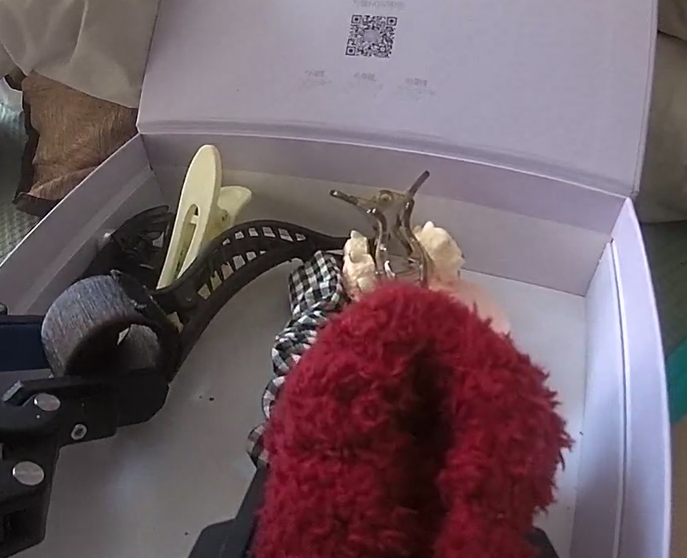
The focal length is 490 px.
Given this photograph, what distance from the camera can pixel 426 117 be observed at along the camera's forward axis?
0.183 metres

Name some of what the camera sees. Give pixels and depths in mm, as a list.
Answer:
- box (628,438): 113 mm

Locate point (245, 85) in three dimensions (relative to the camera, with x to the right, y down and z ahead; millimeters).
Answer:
(-43, -87, 203)

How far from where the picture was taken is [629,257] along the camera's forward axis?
14.9 cm

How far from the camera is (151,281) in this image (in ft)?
0.653

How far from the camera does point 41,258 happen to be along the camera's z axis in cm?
17.7

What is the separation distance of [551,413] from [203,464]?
0.119 m

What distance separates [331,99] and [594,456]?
0.165 meters

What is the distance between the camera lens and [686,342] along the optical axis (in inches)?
7.26

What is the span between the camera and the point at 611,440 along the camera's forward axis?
124 millimetres

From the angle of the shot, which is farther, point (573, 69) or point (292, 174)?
point (292, 174)

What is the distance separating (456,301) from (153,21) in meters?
0.213

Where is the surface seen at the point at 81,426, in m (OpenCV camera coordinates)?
(-0.075, 0.039, 0.119)

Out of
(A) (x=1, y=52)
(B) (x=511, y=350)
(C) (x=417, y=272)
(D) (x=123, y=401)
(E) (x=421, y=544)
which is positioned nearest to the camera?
(E) (x=421, y=544)

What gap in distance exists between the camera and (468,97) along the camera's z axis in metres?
0.177

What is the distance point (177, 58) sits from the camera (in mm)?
211

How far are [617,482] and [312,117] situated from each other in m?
0.172

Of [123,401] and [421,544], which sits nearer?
[421,544]
